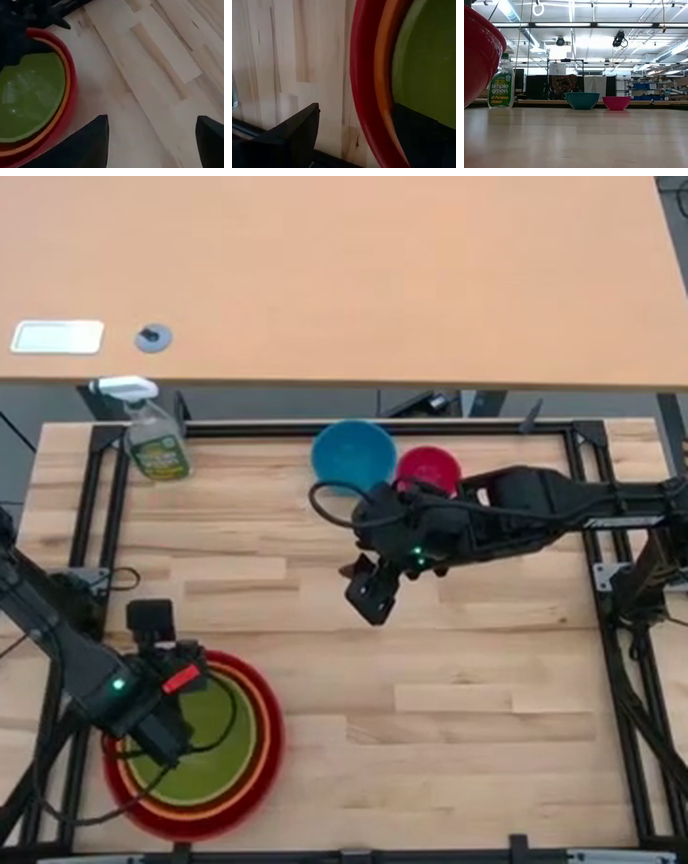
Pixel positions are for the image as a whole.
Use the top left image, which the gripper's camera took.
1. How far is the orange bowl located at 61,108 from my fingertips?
27.6 cm
